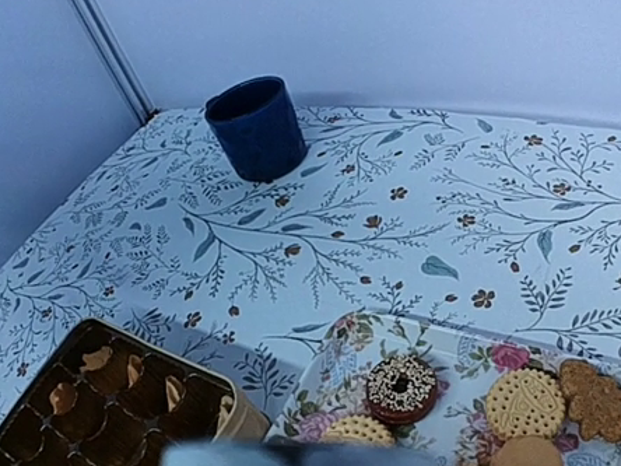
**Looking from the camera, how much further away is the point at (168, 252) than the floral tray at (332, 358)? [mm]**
Close to 158 mm.

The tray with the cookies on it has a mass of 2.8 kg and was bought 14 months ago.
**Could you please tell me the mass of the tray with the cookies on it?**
The tray has a mass of 2.8 kg.

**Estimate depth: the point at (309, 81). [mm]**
599 mm, roughly.

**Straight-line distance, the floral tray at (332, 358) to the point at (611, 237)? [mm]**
230 mm or so.

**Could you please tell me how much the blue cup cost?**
I'm sorry, but the cup's price can't be told from the photo.

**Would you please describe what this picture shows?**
A dark blue cup stands on a white surface with a leaf and flower pattern, with a floral tray of cookies and a dark box divided into compartments holding small brown pieces in the foreground.

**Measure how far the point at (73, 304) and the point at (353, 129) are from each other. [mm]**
They're about 365 mm apart.

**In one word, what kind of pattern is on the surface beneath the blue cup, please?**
Floral

